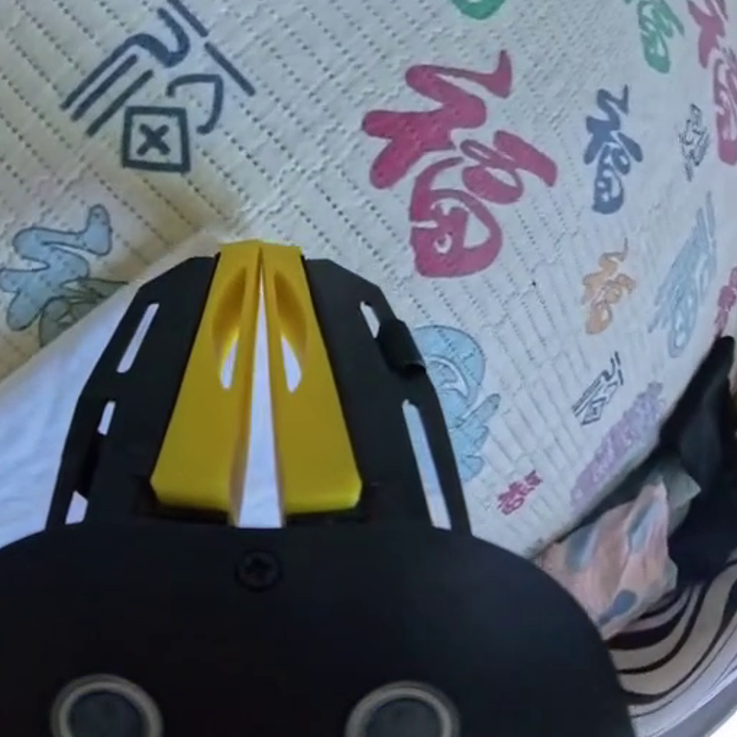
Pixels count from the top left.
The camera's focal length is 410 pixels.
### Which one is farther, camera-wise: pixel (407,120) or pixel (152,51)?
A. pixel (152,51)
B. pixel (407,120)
B.

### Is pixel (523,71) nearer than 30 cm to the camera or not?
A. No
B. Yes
B.

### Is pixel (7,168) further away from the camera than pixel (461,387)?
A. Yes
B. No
B.

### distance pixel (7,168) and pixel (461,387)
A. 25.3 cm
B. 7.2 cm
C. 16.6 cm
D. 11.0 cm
A.

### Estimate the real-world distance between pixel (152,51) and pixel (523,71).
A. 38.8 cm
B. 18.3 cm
B.

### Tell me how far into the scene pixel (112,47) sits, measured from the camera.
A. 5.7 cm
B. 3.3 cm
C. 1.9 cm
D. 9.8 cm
D.

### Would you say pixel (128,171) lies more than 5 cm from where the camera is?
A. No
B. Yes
B.

